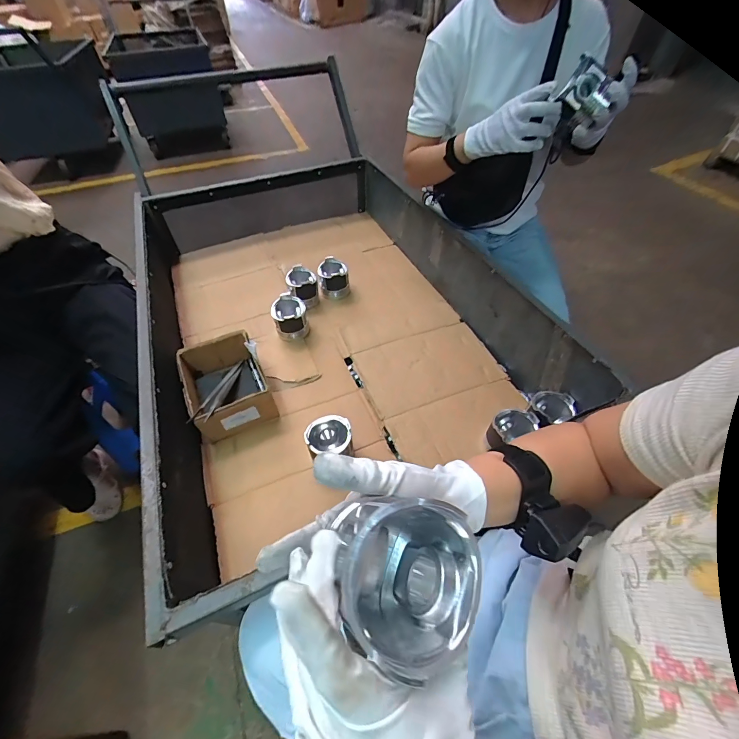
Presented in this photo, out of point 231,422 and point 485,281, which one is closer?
point 231,422

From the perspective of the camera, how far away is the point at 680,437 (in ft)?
0.89

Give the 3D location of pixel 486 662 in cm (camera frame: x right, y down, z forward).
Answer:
(12.6, 31.4, 37.8)

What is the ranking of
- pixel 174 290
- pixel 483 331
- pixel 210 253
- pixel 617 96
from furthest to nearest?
pixel 210 253 → pixel 174 290 → pixel 483 331 → pixel 617 96

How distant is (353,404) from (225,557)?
37.3 cm

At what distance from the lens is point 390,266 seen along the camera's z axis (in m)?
1.18

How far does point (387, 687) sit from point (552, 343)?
2.198ft

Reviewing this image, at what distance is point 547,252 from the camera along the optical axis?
1079 millimetres

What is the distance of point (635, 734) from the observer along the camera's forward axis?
0.21 meters

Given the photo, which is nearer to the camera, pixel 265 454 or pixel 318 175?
pixel 265 454

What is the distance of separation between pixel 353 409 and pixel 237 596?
1.425 feet

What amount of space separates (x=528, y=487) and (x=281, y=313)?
28.73 inches

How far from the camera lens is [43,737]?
2.590 ft

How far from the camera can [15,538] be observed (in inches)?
36.69

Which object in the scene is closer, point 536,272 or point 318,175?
point 536,272

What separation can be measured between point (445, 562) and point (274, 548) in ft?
0.37

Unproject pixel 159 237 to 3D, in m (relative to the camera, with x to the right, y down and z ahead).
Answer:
(-0.635, -0.399, 1.067)

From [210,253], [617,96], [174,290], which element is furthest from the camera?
[210,253]

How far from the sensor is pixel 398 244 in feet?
4.12

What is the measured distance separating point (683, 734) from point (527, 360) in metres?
0.66

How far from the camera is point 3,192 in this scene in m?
0.71

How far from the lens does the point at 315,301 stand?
1001 mm

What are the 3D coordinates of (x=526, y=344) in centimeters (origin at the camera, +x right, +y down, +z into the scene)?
(34.4, -5.4, 77.4)
